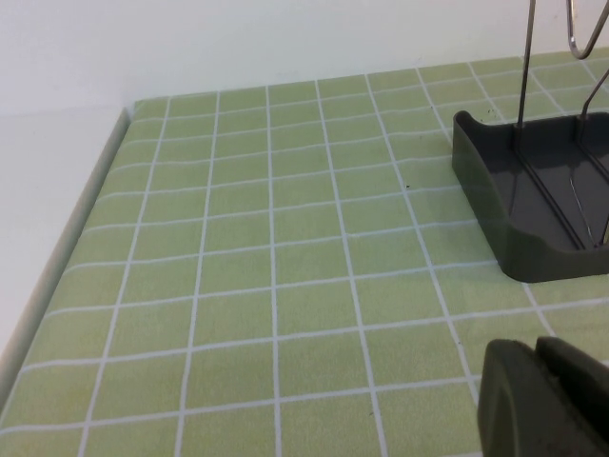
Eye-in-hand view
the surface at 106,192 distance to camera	18.7 in.
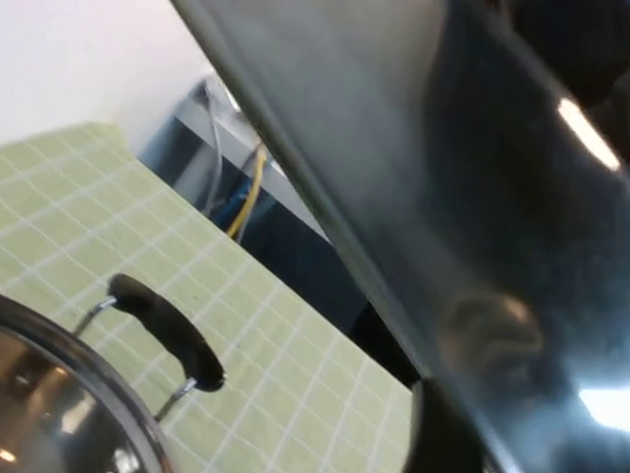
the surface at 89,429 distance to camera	16.5 in.
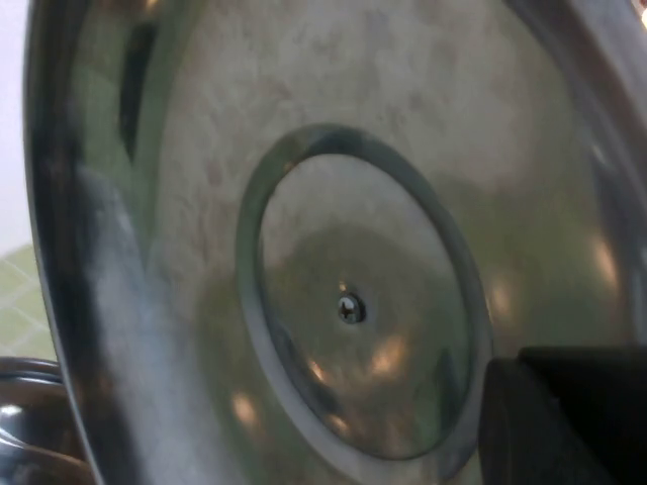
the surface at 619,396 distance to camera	3.6 in.
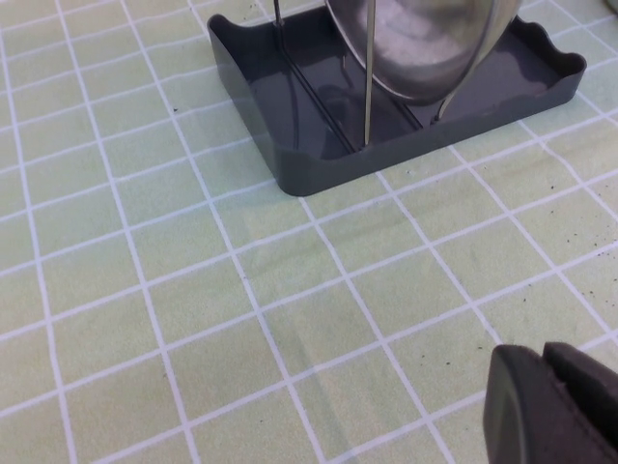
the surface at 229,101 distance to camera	15.9 in.
